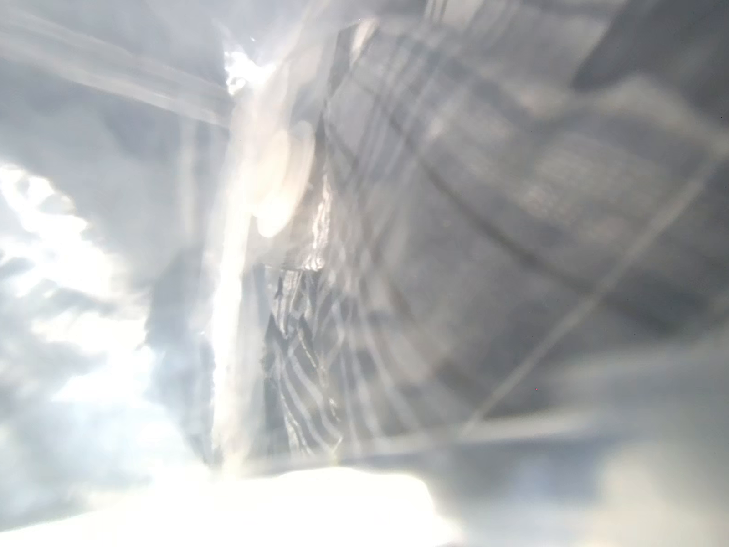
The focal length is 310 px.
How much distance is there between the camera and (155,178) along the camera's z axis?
0.448 m

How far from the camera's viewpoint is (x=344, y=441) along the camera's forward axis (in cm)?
16.6

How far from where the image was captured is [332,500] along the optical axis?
7.26 inches

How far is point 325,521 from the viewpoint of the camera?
0.560 ft

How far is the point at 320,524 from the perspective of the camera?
174mm

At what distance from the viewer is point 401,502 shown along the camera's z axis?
0.065 metres
